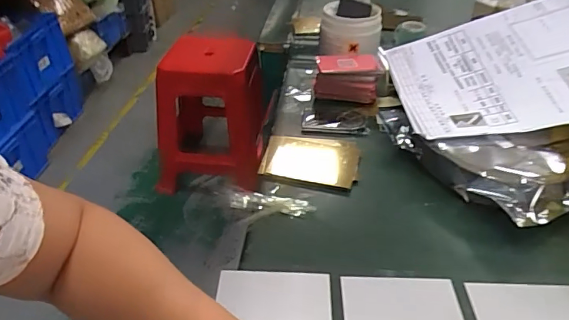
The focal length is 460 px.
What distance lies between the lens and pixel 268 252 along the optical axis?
1.453 ft

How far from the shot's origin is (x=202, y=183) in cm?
161.7

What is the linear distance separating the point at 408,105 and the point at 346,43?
0.545 ft

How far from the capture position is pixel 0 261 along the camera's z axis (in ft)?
0.792

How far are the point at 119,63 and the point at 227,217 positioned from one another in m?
1.370

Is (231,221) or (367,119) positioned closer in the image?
(367,119)

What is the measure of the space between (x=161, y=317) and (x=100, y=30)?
7.477ft

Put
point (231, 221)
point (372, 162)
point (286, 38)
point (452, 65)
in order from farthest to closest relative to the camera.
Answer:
point (231, 221)
point (286, 38)
point (452, 65)
point (372, 162)

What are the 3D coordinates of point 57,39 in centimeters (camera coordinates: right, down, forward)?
(-91.7, -48.5, 185.1)

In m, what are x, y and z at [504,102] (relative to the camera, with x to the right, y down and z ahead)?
(0.266, -0.070, 0.556)

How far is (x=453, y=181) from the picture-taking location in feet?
1.674

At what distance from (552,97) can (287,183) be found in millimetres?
328

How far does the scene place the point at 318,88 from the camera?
2.199 ft

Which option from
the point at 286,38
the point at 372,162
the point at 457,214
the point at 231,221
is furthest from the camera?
the point at 231,221

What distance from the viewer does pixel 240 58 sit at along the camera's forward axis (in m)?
1.468

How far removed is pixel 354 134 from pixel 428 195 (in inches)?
5.50

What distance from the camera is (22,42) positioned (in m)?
1.644

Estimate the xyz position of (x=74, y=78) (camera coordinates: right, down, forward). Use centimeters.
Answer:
(-94.4, -36.7, 206.6)

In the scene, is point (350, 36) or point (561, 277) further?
point (350, 36)

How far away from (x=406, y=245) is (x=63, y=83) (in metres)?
1.886

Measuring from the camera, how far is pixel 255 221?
470 mm

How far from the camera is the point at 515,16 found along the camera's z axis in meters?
0.630

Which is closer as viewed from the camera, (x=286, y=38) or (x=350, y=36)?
(x=350, y=36)
